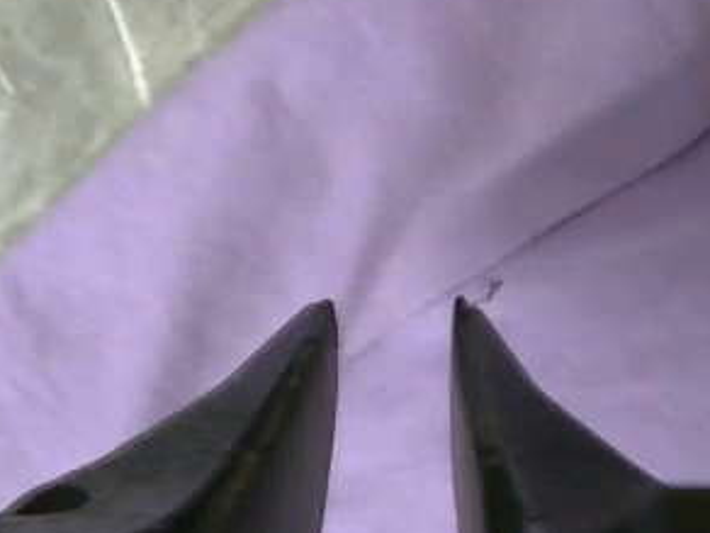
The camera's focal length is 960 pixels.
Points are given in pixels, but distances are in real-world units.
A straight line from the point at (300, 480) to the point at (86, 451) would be twelve centimetres long.
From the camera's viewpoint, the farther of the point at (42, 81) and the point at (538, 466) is the point at (42, 81).
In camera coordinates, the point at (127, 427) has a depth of twenty-two centimetres.
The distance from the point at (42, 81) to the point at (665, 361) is fourteen centimetres.
